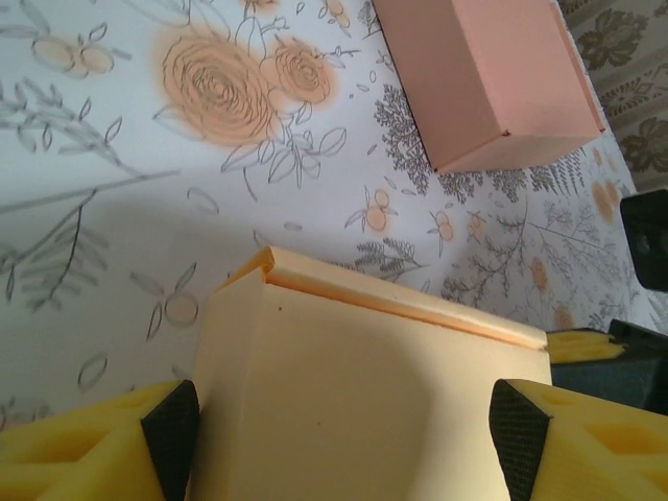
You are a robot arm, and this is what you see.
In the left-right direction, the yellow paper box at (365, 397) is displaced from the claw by 0.5cm to the right.
